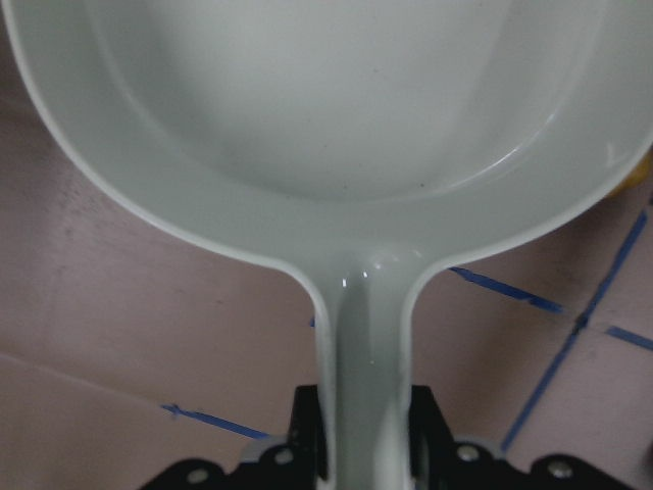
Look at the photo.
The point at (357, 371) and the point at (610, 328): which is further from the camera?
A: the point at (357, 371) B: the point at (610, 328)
B
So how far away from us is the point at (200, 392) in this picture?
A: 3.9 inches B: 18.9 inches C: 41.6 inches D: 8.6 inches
B
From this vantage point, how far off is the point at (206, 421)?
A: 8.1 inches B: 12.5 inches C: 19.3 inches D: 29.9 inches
C
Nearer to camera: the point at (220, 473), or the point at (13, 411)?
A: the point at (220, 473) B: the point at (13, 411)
A
